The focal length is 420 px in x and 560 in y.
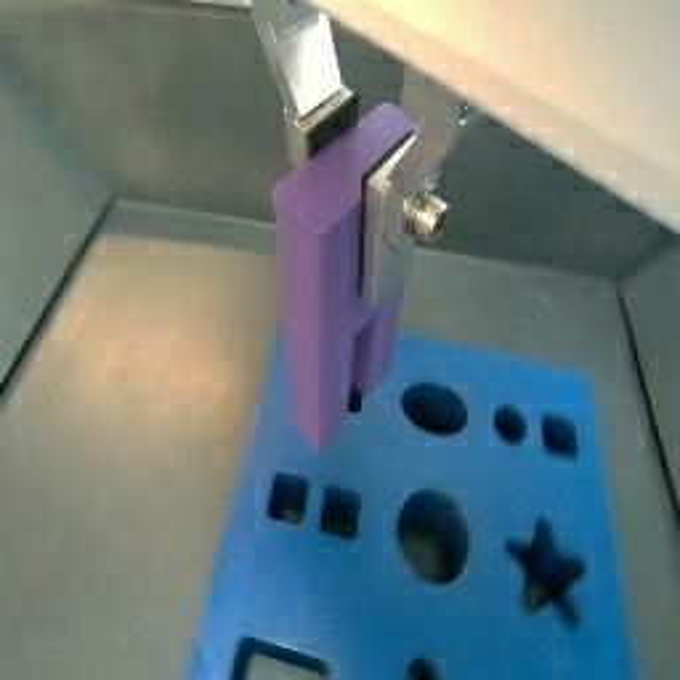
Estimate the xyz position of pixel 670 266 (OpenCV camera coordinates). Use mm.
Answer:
(291, -47, 353)

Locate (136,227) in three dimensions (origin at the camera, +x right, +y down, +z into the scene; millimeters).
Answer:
(-210, -91, 443)

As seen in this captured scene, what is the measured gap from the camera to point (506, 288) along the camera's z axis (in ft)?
1.341

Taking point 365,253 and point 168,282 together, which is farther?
point 168,282

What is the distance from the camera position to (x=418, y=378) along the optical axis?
11.77 inches

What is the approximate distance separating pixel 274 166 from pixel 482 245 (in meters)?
0.218

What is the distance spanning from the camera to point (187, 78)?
37.9cm

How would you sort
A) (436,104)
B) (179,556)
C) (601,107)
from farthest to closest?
(179,556) > (436,104) > (601,107)

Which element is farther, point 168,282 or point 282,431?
point 168,282

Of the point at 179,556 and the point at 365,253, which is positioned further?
the point at 179,556

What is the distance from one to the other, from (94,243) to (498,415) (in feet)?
1.338

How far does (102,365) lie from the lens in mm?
361

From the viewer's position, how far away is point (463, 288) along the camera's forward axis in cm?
40.8

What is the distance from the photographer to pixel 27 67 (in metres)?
0.402

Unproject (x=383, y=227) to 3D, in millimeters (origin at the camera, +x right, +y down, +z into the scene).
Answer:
(15, -24, 119)

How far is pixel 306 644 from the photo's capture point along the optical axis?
22.1cm

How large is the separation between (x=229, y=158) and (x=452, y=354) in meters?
0.264

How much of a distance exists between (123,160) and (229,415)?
0.839 ft

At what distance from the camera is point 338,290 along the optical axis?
13.4 centimetres

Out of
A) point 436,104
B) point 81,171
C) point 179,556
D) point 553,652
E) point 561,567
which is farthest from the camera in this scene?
point 81,171

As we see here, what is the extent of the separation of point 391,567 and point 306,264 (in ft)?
0.554

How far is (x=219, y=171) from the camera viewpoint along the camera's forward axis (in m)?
0.426

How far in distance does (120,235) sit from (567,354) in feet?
1.479
